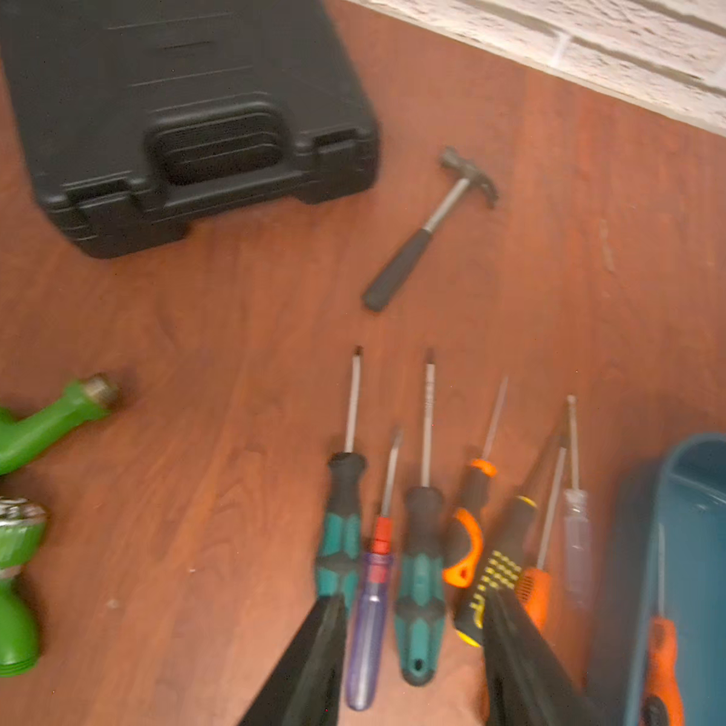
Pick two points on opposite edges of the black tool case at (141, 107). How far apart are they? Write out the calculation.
Actual size: about 22.8 cm
Edge pixels: (20, 136), (348, 58)
Size in the image = sqrt((348 - 20)^2 + (136 - 58)^2) = 337 px
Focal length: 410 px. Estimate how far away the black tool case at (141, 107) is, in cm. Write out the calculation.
Depth = focal length * actual size / size in the image = 410 * 22.8 / 337 = 27.7 cm
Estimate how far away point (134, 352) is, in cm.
29.6
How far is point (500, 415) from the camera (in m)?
0.33
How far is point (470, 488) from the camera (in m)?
0.29
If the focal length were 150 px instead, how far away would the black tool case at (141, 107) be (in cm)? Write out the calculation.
Depth = focal length * actual size / size in the image = 150 * 22.8 / 337 = 10.1 cm
